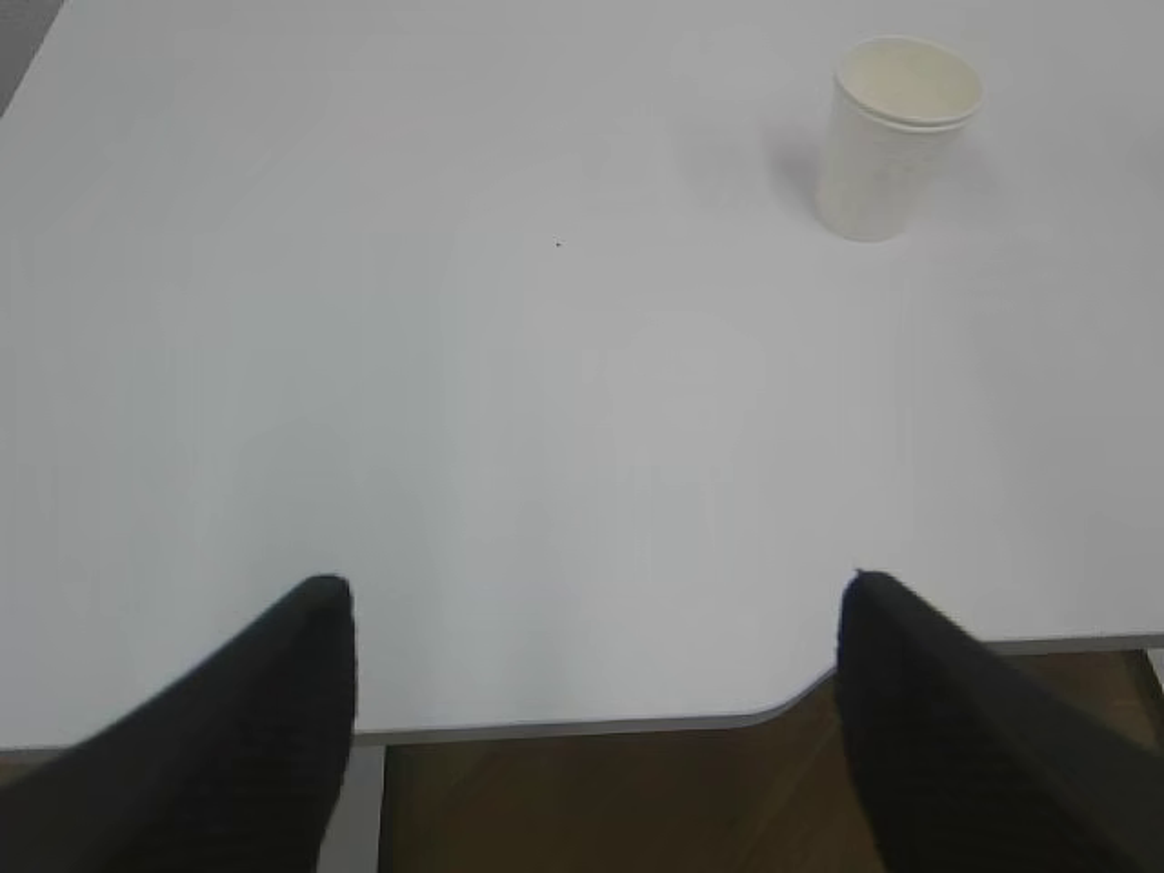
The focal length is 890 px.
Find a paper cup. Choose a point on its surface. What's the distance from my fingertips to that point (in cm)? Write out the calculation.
Where the fingertips would meet: at (599, 642), depth ~ 12.0 cm
Paper cup: at (906, 95), depth ~ 47.5 cm
Ahead = object depth - fingertip depth = 47.5 - 12.0 = 35.5 cm
Right of the fingertips ~ 16.9 cm
Down from the fingertips ~ -19.6 cm
Straight-line distance = sqrt(ahead**2 + right**2 + down**2) = sqrt(35.5**2 + 16.9**2 + (-19.6)**2) = 43.9 cm
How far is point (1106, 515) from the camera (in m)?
0.404
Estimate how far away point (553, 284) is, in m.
0.480
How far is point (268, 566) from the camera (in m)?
0.376
